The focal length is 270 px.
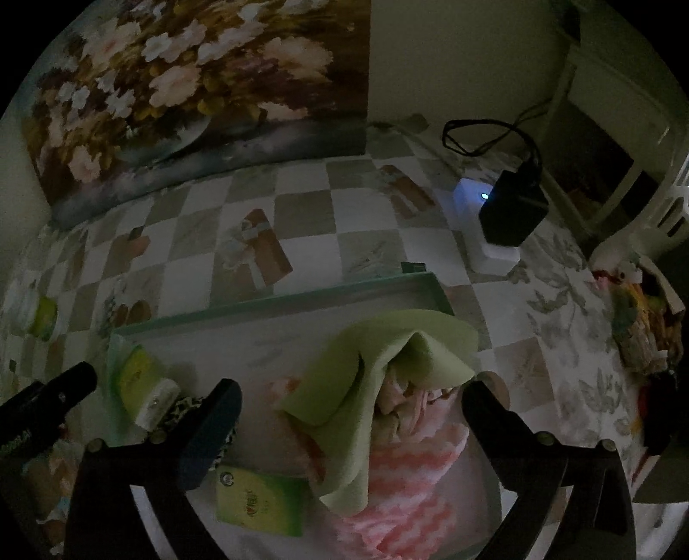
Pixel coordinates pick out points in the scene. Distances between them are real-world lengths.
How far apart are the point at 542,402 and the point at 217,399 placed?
26.1 centimetres

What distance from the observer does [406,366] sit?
159mm

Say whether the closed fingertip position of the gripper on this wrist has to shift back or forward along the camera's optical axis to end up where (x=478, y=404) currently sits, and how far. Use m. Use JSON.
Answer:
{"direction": "back", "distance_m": 0.044}

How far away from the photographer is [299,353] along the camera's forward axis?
202mm

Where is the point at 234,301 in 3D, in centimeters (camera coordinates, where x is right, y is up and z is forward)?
(-10.3, 0.2, 22.1)

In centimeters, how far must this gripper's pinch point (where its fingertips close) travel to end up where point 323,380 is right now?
4.2

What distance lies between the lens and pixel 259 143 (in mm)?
285

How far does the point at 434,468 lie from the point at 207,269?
25.2 centimetres

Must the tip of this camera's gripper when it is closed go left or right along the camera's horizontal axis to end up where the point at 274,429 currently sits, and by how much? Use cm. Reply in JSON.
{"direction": "left", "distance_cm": 5.6}

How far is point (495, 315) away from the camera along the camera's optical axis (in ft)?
0.747

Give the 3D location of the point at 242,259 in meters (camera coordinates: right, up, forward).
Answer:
(-0.103, 0.042, 0.239)

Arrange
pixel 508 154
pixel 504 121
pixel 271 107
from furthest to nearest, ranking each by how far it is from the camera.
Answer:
pixel 508 154
pixel 504 121
pixel 271 107

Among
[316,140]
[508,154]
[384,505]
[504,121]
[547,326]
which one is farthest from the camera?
[508,154]

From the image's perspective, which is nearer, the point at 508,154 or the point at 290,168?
the point at 290,168

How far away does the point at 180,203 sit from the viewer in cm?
27.6

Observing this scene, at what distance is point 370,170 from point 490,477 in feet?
1.132

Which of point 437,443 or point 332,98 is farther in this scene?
point 332,98

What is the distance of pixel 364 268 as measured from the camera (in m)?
0.239

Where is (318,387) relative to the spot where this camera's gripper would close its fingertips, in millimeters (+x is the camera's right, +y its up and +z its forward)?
(-21, -17, 34)

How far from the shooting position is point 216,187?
0.941 ft

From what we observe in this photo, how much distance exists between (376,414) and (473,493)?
11.1 centimetres

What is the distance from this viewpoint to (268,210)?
26.6 centimetres

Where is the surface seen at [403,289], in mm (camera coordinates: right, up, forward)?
(46, 12, 220)

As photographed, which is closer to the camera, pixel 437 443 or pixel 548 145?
pixel 437 443

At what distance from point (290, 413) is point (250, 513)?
83mm

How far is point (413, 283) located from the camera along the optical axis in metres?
0.214

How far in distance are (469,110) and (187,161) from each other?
1.468 ft
